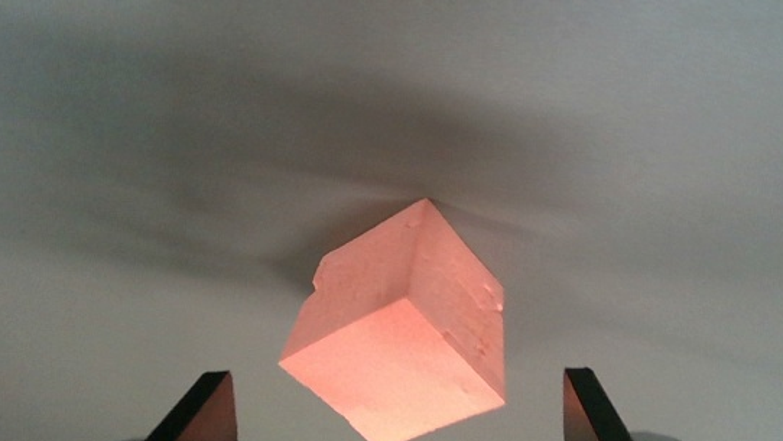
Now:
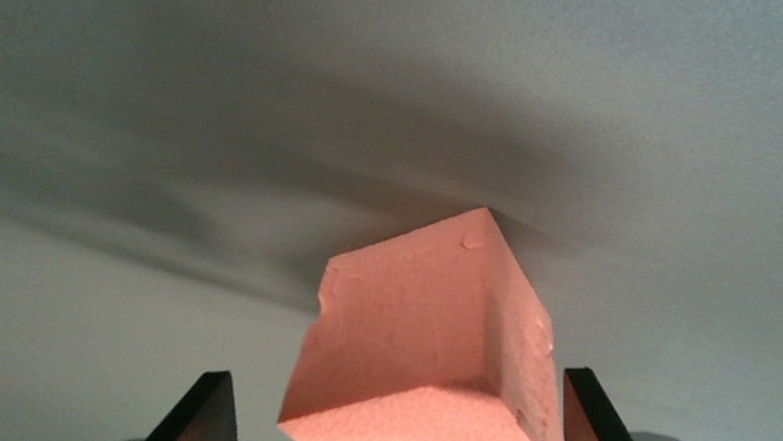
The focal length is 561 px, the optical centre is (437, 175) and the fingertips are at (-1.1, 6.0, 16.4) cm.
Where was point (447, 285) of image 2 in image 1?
[394, 251]
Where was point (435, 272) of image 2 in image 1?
[387, 247]
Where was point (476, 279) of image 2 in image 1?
[412, 245]
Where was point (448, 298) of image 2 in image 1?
[394, 259]
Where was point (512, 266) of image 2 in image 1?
[453, 241]
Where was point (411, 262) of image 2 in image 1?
[373, 244]
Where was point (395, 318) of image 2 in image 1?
[357, 279]
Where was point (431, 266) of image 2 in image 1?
[385, 244]
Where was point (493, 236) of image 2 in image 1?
[432, 217]
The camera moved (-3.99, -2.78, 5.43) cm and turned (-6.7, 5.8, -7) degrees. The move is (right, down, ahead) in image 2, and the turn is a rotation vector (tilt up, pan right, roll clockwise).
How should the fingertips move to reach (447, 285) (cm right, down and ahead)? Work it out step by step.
In image 1: (394, 251)
Lens distortion: small
Corrected for the turn = (394, 251) rotated by (6.7, -5.8, 7) degrees = (332, 176)
Parallax in x = 332 - 447 = -115 px
Pixels from centre = 332 - 437 = -105 px
Depth = (focal length * move right - pixels from centre * move ahead) / parallax = (561 * (-3.99) - (-105) * 5.43) / (-115) = (-2238.39 - (-570.15)) / (-115) = -1668.24 / (-115) = 14.5 cm
Right of the camera = (x - centre x) * depth / focal length = (447 - 437) * 14.5 / 561 = 0.3 cm
Down from the camera = (y - centre y) * depth / focal length = (285 - 175) * 14.5 / 561 = 2.8 cm
From the fingertips = (right, down, depth) - fingertips = (0.3, 2.8, 14.5) - (-1.1, 6.0, 16.4) = (1.4, -3.2, -1.9) cm
Between the fingers? no
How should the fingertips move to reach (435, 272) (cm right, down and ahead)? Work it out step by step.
In image 1: (387, 247)
Lens distortion: small
Corrected for the turn = (387, 247) rotated by (6.7, -5.8, 7) degrees = (325, 172)
Parallax in x = 325 - 435 = -110 px
Pixels from centre = 325 - 437 = -112 px
Depth = (focal length * move right - pixels from centre * move ahead) / parallax = (561 * (-3.99) - (-112) * 5.43) / (-110) = (-2238.39 - (-608.16)) / (-110) = -1630.23 / (-110) = 14.8 cm
Right of the camera = (x - centre x) * depth / focal length = (435 - 437) * 14.8 / 561 = -0.1 cm
Down from the camera = (y - centre y) * depth / focal length = (272 - 175) * 14.8 / 561 = 2.6 cm
From the fingertips = (right, down, depth) - fingertips = (-0.1, 2.6, 14.8) - (-1.1, 6.0, 16.4) = (1.0, -3.4, -1.6) cm
Between the fingers? no
